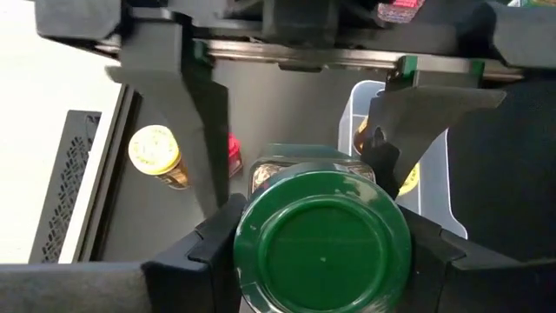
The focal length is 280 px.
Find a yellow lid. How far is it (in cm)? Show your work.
Position in the image: (153, 149)
Opposite edges: (142, 129), (164, 172)
Apparent size = √((164 - 142)² + (172 - 129)²) = 48 px
Actual size ≈ 4.9 cm
Depth = focal length · actual size / apparent size = 280 · 4.9 / 48 = 28.6 cm
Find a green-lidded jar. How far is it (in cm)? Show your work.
Position in the image: (323, 243)
Opposite edges: (235, 237), (409, 237)
Apparent size = 409 - 235 = 174 px
Actual size ≈ 4.3 cm
Depth = focal length · actual size / apparent size = 280 · 4.3 / 174 = 6.9 cm
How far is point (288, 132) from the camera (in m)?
0.413
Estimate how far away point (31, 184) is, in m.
0.636
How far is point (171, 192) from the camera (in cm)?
37.8
